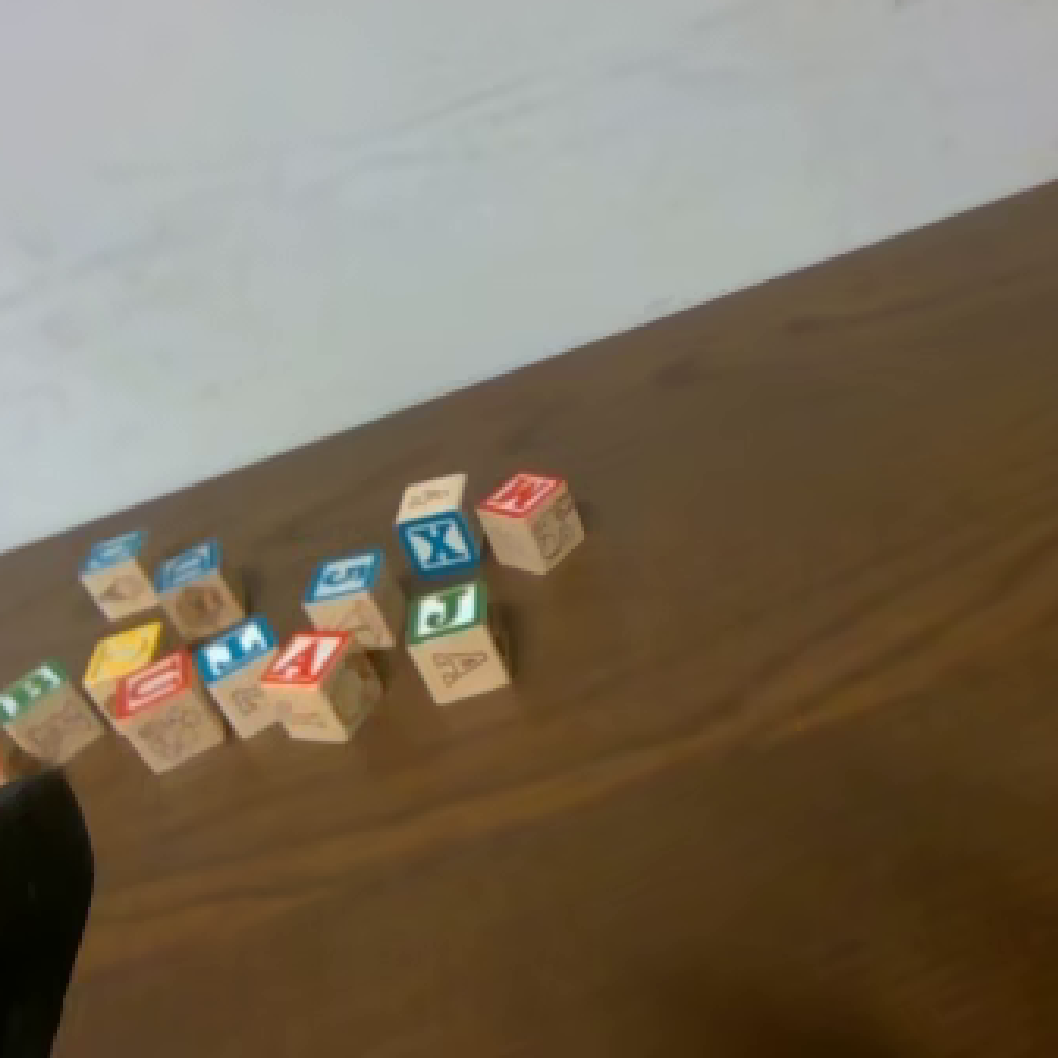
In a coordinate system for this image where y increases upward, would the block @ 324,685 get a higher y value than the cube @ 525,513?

No.

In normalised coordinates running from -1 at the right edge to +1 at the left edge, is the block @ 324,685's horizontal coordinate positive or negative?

Positive.

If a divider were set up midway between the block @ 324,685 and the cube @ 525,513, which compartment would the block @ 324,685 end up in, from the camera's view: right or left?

Left.

